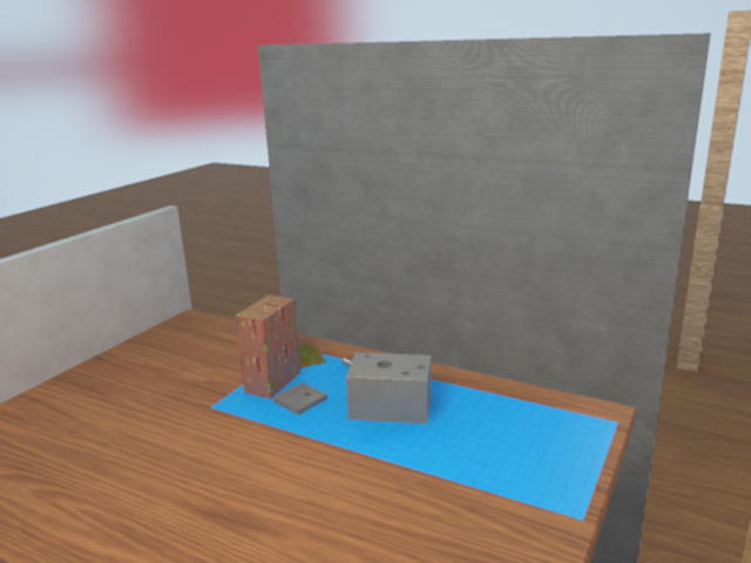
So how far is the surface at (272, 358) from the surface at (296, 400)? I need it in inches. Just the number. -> 3.0
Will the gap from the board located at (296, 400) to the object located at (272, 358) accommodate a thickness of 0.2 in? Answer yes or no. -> yes
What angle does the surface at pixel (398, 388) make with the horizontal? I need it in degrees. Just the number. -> 90
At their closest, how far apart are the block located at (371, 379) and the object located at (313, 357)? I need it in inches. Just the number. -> 4.8
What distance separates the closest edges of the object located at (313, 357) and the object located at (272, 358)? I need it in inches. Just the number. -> 0.5
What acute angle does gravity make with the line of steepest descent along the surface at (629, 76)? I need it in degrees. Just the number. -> 0
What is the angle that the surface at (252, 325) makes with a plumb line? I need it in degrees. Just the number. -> 1
